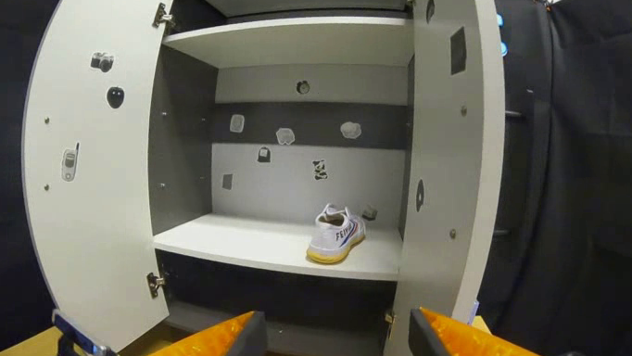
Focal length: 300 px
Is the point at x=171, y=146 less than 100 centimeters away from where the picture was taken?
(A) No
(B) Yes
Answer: B
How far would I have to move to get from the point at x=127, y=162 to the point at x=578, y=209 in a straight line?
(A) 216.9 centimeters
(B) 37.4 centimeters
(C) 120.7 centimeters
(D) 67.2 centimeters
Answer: C
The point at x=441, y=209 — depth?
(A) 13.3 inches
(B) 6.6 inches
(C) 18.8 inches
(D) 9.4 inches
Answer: D
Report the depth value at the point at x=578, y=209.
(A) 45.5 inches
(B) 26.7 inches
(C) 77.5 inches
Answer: B
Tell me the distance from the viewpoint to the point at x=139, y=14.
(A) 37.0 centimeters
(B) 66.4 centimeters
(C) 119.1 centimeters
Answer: A
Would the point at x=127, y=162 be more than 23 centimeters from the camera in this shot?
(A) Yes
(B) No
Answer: A
